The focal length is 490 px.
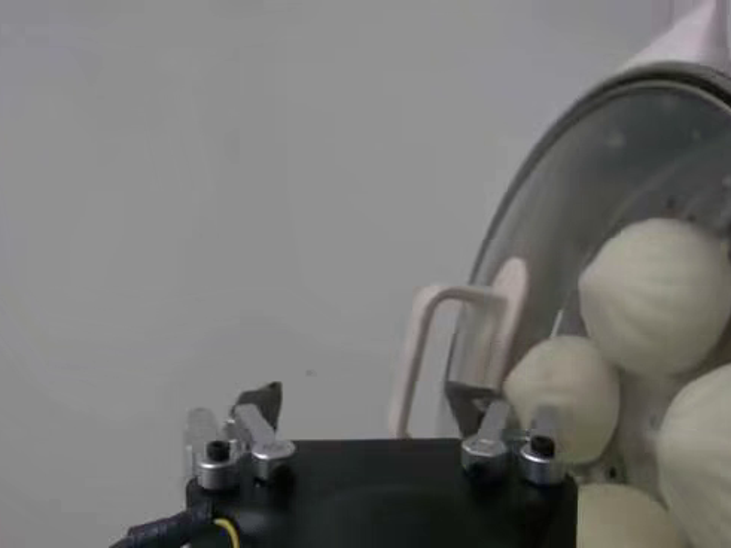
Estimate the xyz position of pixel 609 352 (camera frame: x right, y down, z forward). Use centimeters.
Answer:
(12.5, 4.0, 25.7)

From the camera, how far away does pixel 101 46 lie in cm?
52.9

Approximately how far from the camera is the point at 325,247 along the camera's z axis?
540 millimetres

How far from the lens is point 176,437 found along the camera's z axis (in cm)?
51.6

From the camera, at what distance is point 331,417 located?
1.752ft

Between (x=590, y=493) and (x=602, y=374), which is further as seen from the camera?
(x=602, y=374)

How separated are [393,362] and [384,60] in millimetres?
340

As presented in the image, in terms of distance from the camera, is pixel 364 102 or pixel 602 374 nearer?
pixel 602 374

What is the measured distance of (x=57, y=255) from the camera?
515mm

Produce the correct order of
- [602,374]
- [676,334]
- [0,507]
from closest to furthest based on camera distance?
[676,334] < [602,374] < [0,507]

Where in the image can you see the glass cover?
(633,166)

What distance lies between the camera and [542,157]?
0.984 ft

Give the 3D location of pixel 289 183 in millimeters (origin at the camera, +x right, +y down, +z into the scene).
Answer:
(-85, -99, 539)

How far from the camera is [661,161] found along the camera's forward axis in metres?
0.269

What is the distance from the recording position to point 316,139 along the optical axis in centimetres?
54.4

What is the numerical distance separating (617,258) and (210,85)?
46.0cm

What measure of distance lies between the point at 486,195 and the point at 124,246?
15.97 inches

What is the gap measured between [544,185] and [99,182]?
18.04 inches
